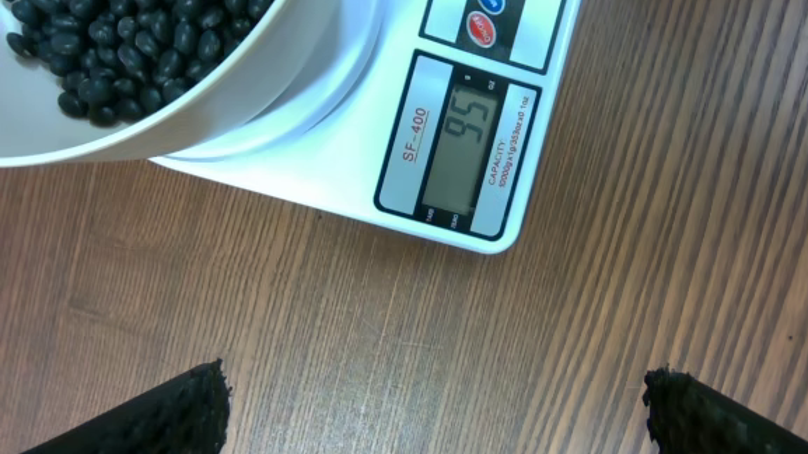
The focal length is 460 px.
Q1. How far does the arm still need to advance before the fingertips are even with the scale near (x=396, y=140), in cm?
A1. 11.2 centimeters

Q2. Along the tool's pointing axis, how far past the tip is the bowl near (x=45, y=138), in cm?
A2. 7.5 centimeters

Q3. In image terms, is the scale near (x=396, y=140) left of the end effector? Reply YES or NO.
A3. YES

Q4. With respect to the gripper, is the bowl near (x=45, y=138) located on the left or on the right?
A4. left

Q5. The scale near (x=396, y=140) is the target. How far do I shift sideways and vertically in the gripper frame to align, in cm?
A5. 2.1 centimeters to the left and 2.4 centimeters up

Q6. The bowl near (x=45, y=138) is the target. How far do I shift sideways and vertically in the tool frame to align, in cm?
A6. 13.2 centimeters to the left and 3.5 centimeters up

